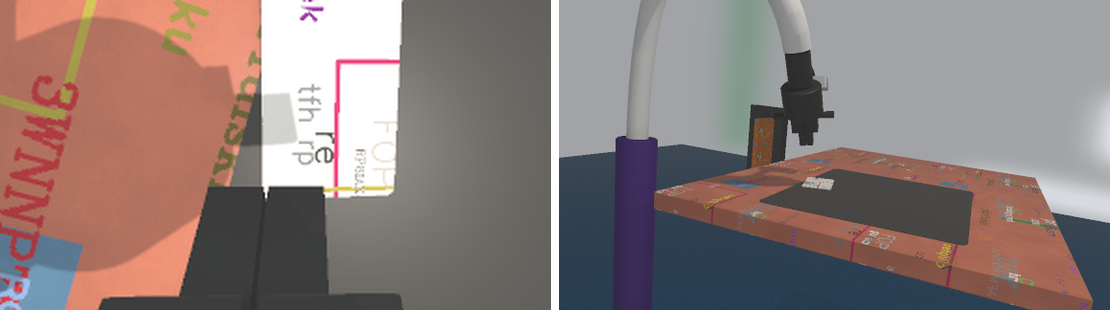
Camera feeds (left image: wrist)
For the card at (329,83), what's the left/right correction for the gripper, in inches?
right by 0.7

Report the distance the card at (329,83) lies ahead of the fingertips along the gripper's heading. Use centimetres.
8.1

